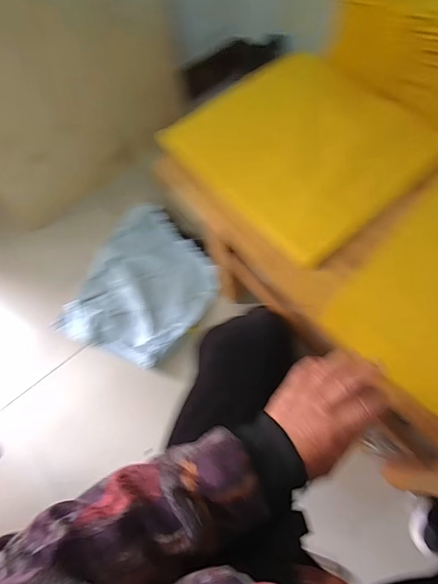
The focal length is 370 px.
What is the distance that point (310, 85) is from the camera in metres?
0.58

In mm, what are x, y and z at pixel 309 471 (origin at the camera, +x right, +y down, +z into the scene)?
(80, 158, 316)

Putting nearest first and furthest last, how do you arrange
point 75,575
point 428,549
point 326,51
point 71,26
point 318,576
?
1. point 75,575
2. point 318,576
3. point 326,51
4. point 428,549
5. point 71,26

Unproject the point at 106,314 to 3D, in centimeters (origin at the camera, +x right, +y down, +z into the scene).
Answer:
(-28.6, 5.8, 95.7)

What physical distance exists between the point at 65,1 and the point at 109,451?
1047 millimetres

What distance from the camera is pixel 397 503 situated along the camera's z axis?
746mm

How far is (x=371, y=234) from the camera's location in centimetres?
47.5

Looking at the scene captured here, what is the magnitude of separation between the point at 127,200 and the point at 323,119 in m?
0.72

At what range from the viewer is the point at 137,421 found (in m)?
0.92

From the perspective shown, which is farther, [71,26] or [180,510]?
[71,26]

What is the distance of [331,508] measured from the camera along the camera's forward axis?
0.83 meters

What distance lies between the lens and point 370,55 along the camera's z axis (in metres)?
0.54

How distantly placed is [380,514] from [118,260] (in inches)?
34.58

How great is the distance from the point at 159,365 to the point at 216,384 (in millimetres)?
439

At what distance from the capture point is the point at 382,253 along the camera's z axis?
46.5 centimetres

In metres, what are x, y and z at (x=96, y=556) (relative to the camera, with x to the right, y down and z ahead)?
(-0.083, 0.181, 0.254)

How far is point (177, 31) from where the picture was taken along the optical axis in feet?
3.15

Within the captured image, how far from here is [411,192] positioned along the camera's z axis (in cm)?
49.2

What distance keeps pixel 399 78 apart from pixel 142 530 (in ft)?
2.09

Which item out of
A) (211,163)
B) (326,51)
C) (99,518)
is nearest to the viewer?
(99,518)

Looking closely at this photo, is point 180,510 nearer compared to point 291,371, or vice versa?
point 180,510

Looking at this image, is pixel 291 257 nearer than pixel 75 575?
No

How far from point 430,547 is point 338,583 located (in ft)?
1.65
